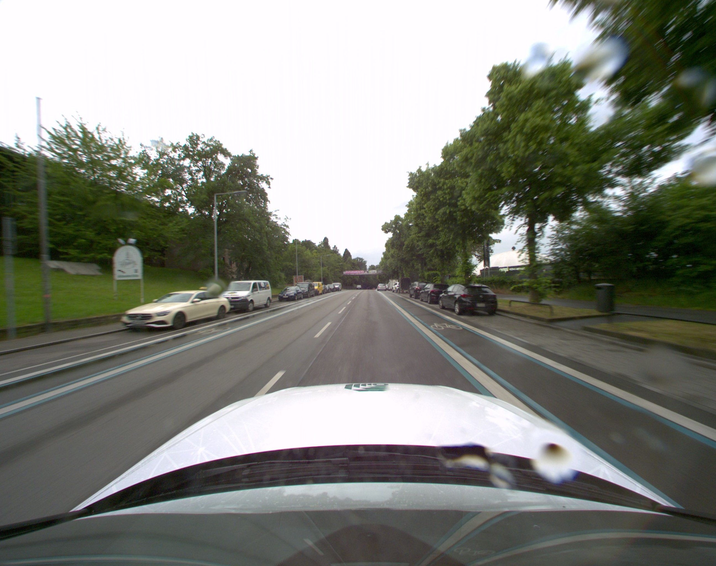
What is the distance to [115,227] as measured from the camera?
21711 mm

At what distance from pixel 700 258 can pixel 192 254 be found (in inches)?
1762

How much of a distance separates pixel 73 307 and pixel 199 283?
61.0 ft

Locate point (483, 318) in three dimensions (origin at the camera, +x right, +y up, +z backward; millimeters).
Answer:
(4944, -1489, -10966)

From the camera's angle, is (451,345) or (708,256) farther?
(708,256)

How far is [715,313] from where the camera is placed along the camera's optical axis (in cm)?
844

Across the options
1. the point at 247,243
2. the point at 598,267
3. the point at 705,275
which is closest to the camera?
the point at 705,275

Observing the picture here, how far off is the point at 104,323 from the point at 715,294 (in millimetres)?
23583

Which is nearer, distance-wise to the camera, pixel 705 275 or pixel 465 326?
pixel 465 326

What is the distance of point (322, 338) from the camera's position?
737 centimetres

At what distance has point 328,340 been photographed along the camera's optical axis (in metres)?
7.17

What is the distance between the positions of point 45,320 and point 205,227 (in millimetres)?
27864

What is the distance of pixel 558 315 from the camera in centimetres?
961

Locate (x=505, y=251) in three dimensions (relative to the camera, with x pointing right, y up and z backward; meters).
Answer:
(19.48, 4.03, -36.75)

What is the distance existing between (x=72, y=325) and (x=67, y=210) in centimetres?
1615

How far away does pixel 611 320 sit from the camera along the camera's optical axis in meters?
8.19

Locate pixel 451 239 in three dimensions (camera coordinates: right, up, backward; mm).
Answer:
(6565, 3074, -19849)

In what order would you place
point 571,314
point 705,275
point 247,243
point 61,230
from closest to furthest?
point 571,314 < point 705,275 < point 61,230 < point 247,243

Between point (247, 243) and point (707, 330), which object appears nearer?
point (707, 330)

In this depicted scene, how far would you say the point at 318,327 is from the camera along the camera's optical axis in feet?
30.5

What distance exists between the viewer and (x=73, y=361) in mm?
6166

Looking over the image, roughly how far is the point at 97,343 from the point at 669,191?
25450mm

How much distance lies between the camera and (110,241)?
22669 millimetres
